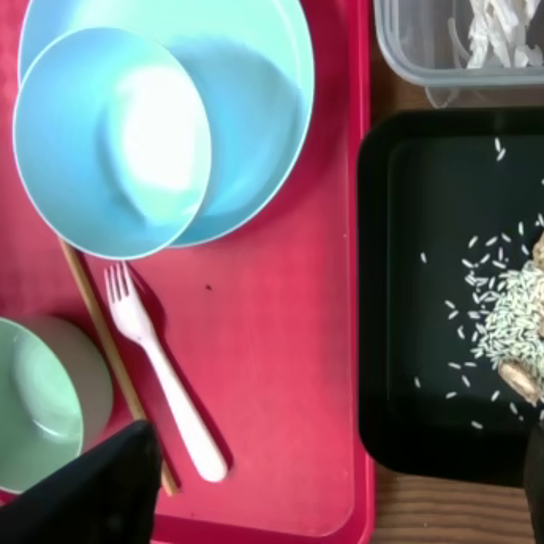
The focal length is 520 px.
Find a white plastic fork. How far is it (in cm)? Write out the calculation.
Position in the image: (130, 315)
Endpoints: (107, 268), (215, 481)
Apparent span = √((215 − 107)² + (481 − 268)²) = 239 px
Physical span ≈ 15.8 cm
Depth = focal length × physical span ÷ apparent span = 520 × 15.8 ÷ 239 = 34.4 cm
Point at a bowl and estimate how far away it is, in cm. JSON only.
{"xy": [113, 146], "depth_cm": 31.4}
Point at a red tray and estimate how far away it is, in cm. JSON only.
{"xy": [256, 321], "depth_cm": 31.8}
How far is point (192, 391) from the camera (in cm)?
33.7
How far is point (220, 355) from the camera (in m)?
0.328
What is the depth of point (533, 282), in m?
0.273
